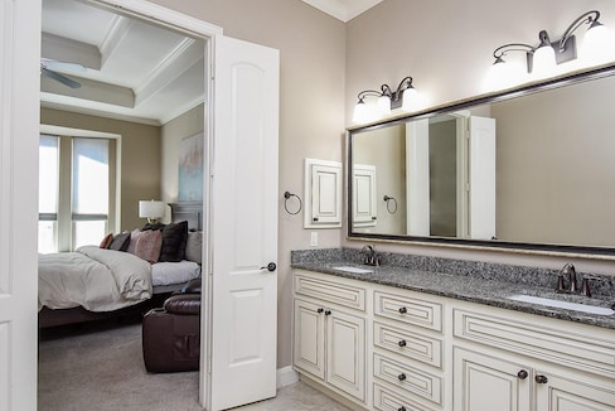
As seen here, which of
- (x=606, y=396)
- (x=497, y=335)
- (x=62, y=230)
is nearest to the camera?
(x=606, y=396)

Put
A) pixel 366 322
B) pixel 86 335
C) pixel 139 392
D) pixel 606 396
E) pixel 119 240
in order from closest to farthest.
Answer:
1. pixel 606 396
2. pixel 366 322
3. pixel 139 392
4. pixel 86 335
5. pixel 119 240

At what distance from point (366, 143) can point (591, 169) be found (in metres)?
1.55

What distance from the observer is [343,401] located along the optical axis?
7.71 feet

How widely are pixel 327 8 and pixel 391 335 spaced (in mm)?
2562

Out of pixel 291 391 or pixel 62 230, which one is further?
pixel 62 230

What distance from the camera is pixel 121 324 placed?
4231 millimetres

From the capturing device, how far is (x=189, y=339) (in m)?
2.90

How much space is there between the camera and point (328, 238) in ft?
9.87

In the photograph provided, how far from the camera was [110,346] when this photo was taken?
3.52 m

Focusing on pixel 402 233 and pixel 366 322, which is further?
pixel 402 233

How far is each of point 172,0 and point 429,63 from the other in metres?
1.67

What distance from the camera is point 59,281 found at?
3554 mm

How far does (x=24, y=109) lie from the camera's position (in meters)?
1.79

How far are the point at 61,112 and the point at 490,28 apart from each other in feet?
20.6

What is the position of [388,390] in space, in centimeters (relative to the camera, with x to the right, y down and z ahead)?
(46, 105, 200)

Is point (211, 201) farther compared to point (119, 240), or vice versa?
point (119, 240)

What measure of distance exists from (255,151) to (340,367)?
5.00 ft

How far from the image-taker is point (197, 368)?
297cm

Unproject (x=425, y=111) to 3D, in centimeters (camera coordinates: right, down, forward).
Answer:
(80, -63, 250)

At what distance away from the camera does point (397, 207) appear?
2698 millimetres

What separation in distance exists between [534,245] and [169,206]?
5.67m

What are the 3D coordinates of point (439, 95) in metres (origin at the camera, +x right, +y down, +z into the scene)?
(0.88, -0.73, 2.45)
